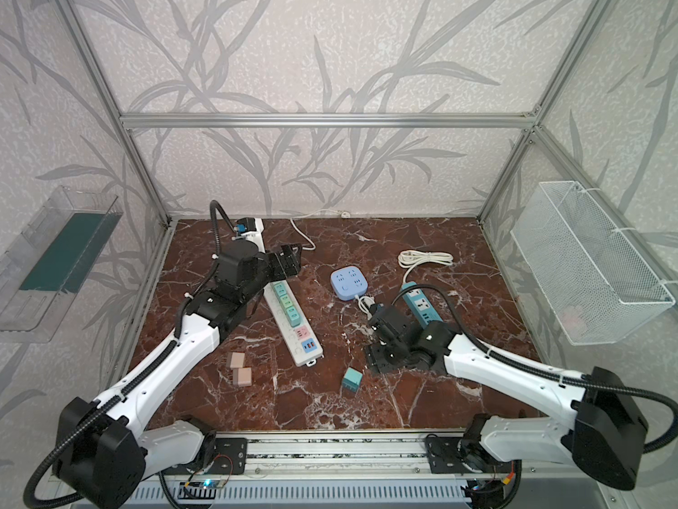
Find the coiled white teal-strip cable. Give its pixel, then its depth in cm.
(408, 259), 109.9 cm
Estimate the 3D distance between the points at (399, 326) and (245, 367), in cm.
45.3
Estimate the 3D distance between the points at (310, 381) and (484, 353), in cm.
47.8
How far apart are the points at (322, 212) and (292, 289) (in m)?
0.382
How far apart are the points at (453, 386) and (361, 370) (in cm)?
23.8
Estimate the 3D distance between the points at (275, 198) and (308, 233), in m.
0.180
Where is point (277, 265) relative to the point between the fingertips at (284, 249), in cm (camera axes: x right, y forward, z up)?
-0.6, -10.1, -3.4
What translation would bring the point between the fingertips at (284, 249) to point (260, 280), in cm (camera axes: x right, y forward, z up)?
-3.8, -13.2, -6.2
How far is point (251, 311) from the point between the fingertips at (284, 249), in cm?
17.1
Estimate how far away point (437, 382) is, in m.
0.868
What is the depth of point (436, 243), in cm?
118.0
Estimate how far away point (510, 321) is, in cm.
98.3
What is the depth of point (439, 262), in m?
1.102
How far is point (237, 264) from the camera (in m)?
0.560
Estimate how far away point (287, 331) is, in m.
0.928
